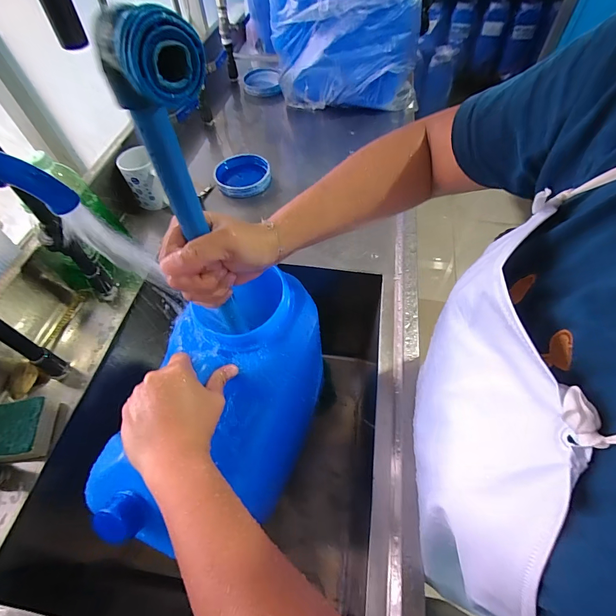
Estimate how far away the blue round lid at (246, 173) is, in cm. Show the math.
Edges: (213, 176), (271, 176)
Real size ≈ 12.7 cm
Apparent size = 271 − 213 = 58 px
Focal length ≈ 340 px
Distance from the camera = focal length × real size / apparent size = 340 × 12.7 / 58 = 74.4 cm
